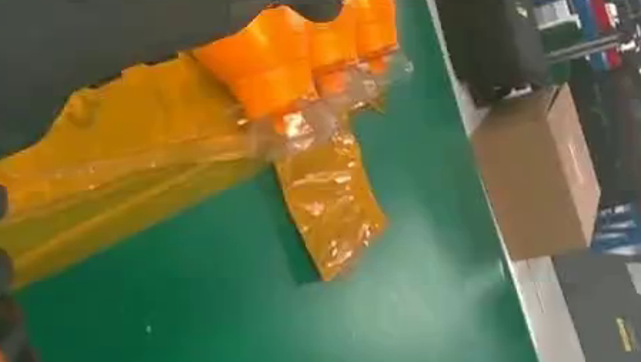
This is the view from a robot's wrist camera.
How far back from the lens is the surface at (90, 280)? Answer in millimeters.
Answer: 334
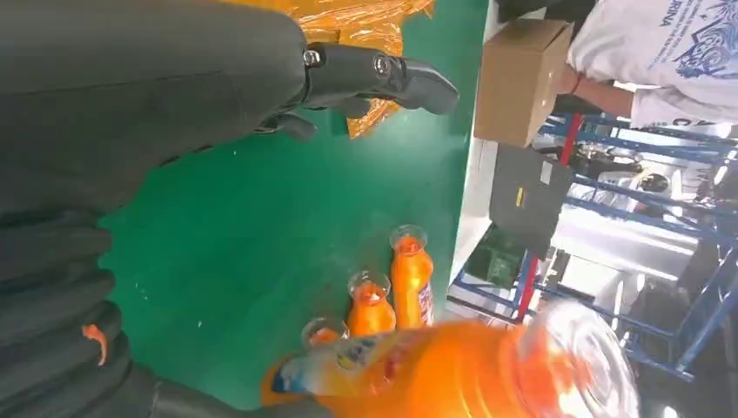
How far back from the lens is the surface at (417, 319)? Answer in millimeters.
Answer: 635
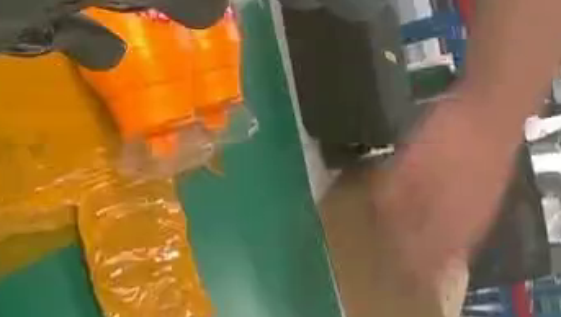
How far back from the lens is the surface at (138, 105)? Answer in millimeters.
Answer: 428
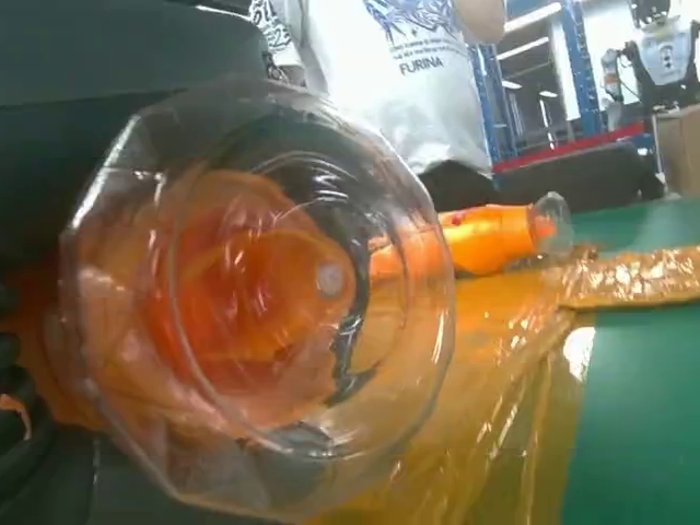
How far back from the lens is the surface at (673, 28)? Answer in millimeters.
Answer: 2378
